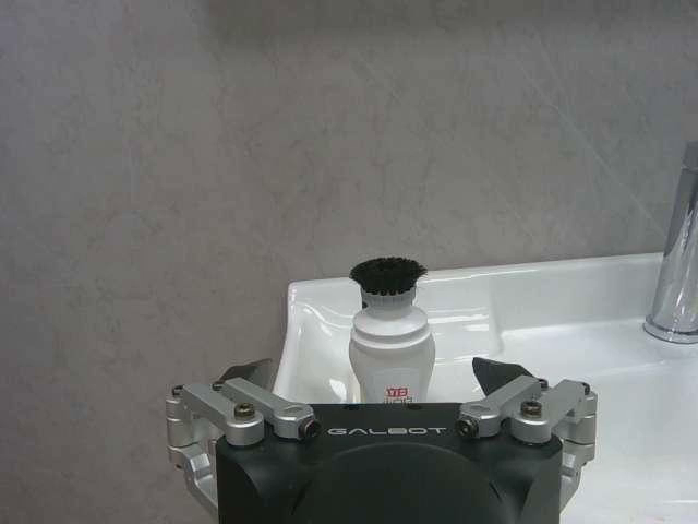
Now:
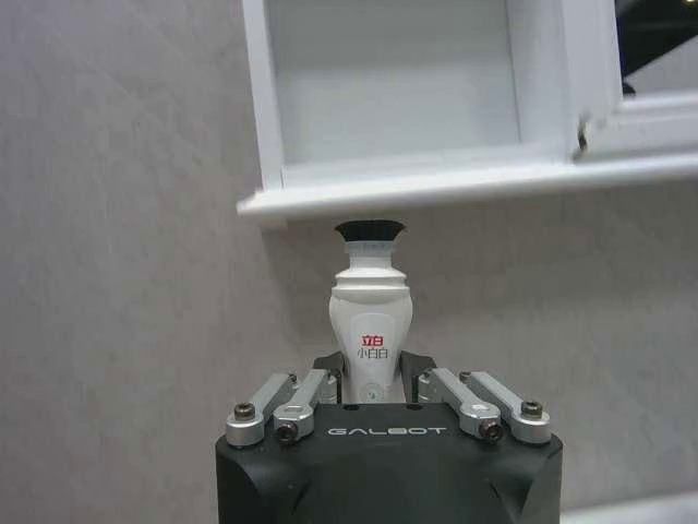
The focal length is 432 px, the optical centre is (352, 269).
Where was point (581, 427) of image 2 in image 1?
[532, 171]
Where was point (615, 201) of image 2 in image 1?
out of view
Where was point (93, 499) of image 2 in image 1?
[4, 211]
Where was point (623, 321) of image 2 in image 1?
[597, 50]
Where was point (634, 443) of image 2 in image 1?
[586, 194]
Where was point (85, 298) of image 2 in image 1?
out of view
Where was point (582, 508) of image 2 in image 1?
[521, 257]
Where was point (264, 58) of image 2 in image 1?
out of view
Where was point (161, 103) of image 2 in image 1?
out of view
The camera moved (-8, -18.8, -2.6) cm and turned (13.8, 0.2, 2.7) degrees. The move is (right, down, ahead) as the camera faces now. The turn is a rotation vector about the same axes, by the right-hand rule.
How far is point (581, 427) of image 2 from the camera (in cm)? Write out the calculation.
Same point in image 1: (532, 171)
Lens distortion: small
Corrected for the turn = (532, 171) rotated by (-13.8, -0.2, -2.7) degrees = (523, 269)
Parallax in y = 269 - 427 = -158 px
Pixels from centre = 269 - 269 = 0 px
Depth = (focal length * move down - pixels from centre * move ahead) / parallax = (432 * (-18.8) - 0 * (-2.6)) / (-158) = (-8121.6 - 0) / (-158) = -8121.6 / (-158) = 51.4 cm
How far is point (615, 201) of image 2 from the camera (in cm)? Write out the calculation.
Same point in image 1: out of view, so can't triangulate
Estimated depth ≈ 50.5 cm
